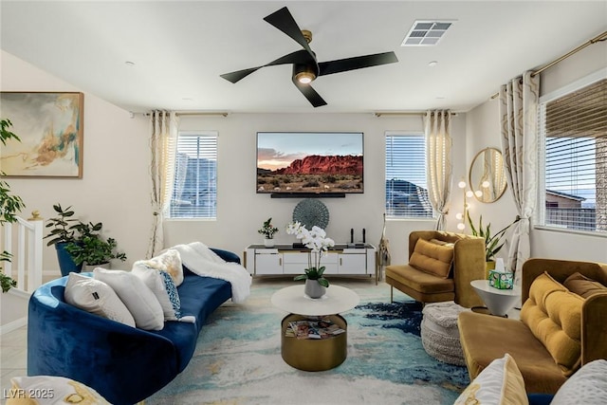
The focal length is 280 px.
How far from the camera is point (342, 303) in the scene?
222 cm

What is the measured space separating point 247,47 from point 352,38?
977 mm

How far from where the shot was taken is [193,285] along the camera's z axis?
2.81 meters

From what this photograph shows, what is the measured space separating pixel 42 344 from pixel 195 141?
3.76 m

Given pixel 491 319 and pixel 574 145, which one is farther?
pixel 574 145

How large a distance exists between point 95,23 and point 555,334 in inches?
150

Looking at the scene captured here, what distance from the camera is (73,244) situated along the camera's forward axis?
409 centimetres

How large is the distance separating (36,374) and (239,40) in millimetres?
2724

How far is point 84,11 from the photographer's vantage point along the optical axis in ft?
7.13

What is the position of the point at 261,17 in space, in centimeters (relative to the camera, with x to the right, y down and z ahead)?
(-33, -147, 222)

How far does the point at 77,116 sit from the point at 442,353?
5.91m

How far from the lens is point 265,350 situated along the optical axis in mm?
2314

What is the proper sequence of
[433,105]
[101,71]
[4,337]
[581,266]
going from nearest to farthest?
[581,266] < [4,337] < [101,71] < [433,105]

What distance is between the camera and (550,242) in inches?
117

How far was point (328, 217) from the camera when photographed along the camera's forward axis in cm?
454

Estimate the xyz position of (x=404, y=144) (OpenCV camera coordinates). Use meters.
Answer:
(1.71, -0.98, 4.75)

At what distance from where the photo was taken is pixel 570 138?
2.82 metres

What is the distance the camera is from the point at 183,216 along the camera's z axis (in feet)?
15.6

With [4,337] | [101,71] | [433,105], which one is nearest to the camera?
[4,337]

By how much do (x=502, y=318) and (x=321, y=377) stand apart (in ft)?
4.32

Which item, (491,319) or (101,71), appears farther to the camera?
(101,71)

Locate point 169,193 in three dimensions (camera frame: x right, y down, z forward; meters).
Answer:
(-2.19, -0.14, 4.57)

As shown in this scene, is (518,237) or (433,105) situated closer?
(518,237)
